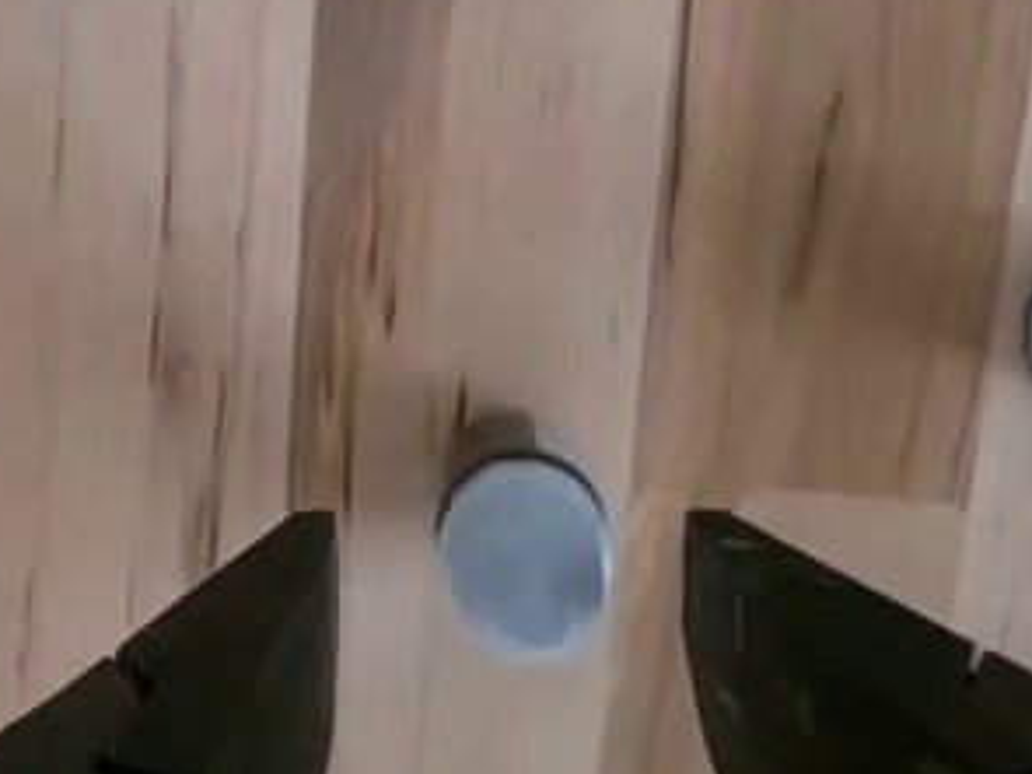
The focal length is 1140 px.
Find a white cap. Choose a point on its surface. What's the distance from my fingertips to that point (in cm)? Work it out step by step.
Where the fingertips would meet: at (530, 558), depth: about 10.9 cm
White cap: at (522, 544), depth: about 11.8 cm
Forward = object depth - fingertip depth = 11.8 - 10.9 = 0.9 cm
Right of the fingertips: about 0.0 cm
Down from the fingertips: about 0.0 cm
Total distance = sqrt(forward^2 + right^2 + down^2) = sqrt(0.9^2 + 0.0^2 + 0.0^2) = 0.9 cm
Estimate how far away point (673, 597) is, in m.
0.15
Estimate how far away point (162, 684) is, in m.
0.07
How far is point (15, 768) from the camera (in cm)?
6.1
